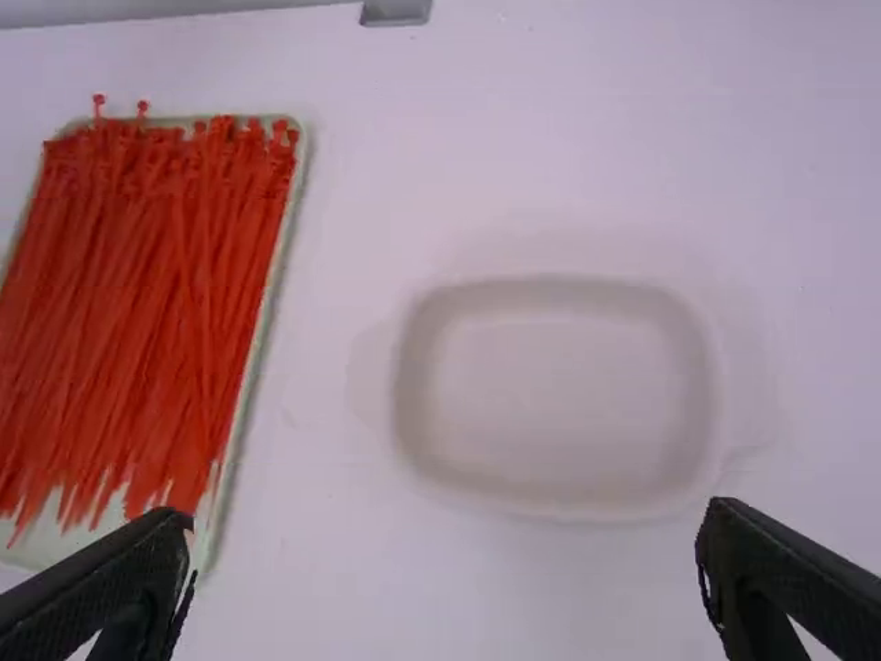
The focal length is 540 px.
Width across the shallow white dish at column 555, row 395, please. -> roughly 7.3 inches
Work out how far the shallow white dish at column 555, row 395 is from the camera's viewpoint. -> roughly 13.5 inches
